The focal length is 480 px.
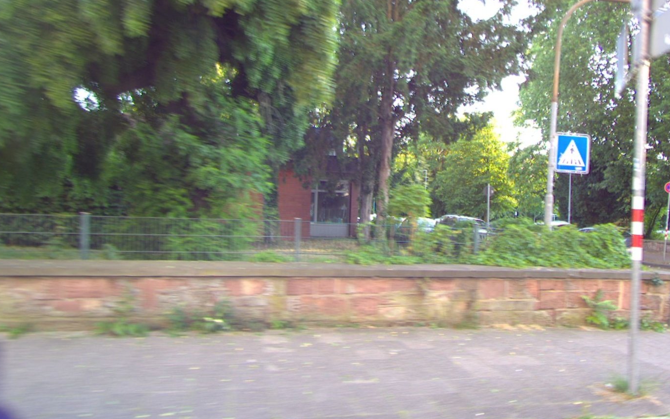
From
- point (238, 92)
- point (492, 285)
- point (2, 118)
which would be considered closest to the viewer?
point (2, 118)

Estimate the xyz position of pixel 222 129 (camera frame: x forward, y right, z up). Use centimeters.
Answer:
(714, -165, 113)

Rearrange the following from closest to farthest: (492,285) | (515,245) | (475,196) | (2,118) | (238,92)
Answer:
1. (2,118)
2. (492,285)
3. (515,245)
4. (238,92)
5. (475,196)

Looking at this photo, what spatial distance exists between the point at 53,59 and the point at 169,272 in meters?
2.39

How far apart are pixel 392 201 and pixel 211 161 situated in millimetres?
2719

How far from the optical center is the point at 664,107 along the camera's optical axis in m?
19.5

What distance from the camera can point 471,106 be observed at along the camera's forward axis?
449 inches

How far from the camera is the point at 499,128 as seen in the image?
47677 mm

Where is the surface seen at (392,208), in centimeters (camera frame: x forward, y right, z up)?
(729, 86, 2)

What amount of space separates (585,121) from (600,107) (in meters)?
1.73

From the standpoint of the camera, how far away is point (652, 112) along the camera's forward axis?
20386mm

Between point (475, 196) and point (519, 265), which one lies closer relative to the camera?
point (519, 265)

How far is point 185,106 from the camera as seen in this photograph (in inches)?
288

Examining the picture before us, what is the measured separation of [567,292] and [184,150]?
18.3 ft

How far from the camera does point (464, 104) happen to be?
37.7 ft

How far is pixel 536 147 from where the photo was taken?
39011 millimetres

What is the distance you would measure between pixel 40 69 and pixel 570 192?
1264 inches

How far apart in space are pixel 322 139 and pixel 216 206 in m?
8.29

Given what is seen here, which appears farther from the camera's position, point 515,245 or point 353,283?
point 515,245

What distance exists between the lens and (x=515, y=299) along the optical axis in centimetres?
619

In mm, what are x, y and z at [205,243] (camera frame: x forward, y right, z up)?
(6993, -1858, -464)

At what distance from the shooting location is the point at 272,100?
7.97m

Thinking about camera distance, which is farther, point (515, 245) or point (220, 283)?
point (515, 245)
